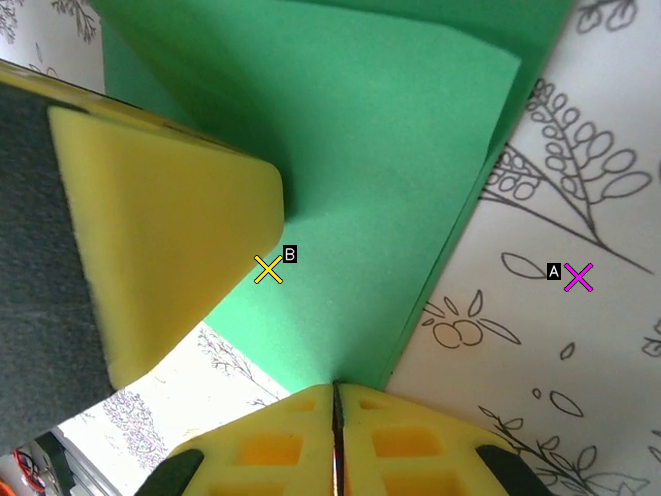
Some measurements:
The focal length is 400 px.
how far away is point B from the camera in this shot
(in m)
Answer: 0.091
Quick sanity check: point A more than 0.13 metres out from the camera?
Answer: no
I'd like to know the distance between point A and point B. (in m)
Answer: 0.060
